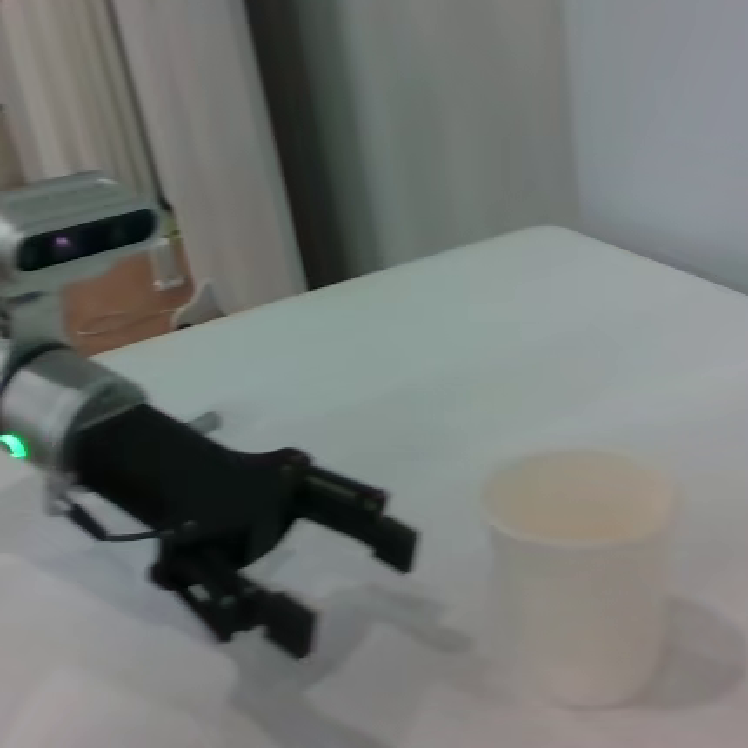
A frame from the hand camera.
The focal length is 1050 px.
Tip to tip, the white plastic cup located at (580, 520) measures about 10.4 centimeters.
The physical width of the white plastic cup located at (580, 520) comes out to 6.5 centimeters.
